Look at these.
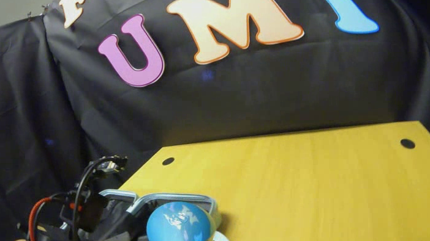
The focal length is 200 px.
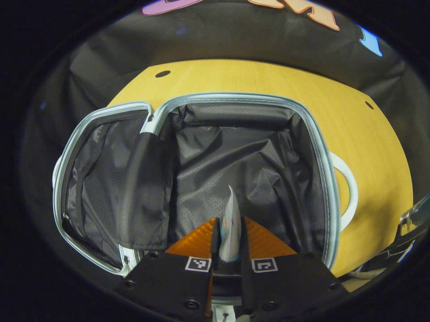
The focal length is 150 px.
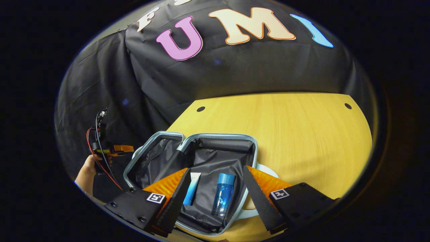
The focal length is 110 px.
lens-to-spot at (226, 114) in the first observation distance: 73.5 cm
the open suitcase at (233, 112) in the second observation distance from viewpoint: 20.7 cm
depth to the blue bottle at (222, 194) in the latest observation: 20.8 cm
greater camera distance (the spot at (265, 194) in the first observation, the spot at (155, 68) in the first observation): The spot at (155, 68) in the first observation
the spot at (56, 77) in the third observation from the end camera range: 76.6 cm
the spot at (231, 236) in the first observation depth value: 35.0 cm
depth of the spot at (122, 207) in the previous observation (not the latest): 12.3 cm
